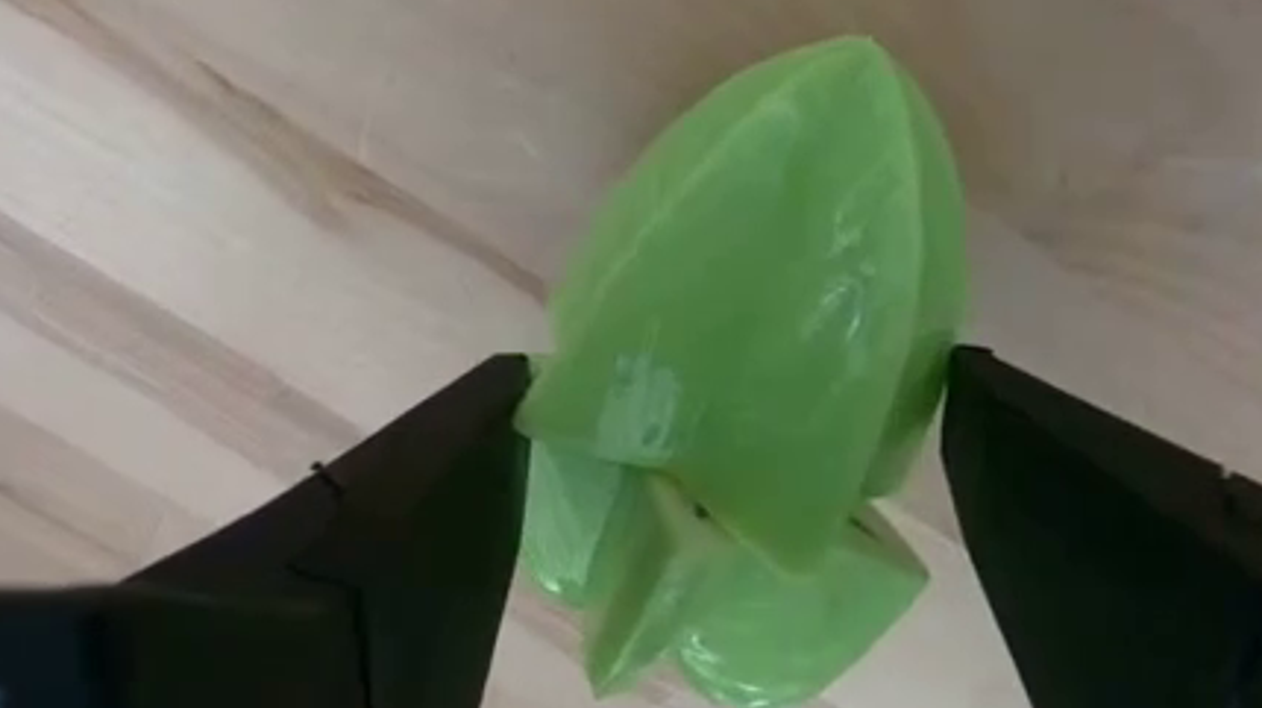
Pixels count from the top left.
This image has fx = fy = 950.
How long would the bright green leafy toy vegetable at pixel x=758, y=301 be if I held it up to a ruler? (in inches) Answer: 2.8 in
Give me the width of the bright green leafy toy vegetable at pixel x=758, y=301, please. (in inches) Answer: 1.7 in
